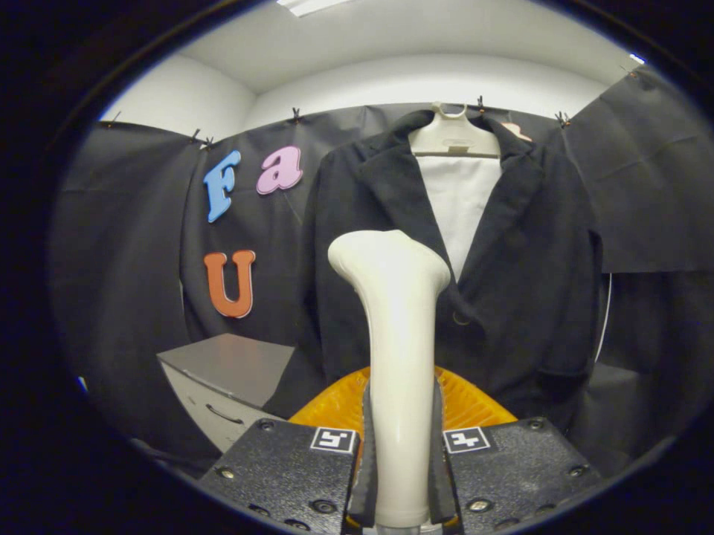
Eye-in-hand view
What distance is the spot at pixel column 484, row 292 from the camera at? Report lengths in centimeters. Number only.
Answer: 23.4
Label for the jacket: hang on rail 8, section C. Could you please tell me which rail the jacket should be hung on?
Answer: The jacket should be hung on rail 8.
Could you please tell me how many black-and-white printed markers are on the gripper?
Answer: There are two black-and-white printed markers on the gripper.
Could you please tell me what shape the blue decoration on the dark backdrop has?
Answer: It is shaped like a capital letter F.
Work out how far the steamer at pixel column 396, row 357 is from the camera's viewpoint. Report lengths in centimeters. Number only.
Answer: 10.3
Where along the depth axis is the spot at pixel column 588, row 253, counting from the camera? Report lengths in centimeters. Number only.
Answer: 19.6
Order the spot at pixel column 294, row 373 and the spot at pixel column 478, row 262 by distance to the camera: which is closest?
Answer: spot at pixel column 478, row 262
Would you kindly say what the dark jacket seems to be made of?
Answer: The jacket seems to be made of fabric.
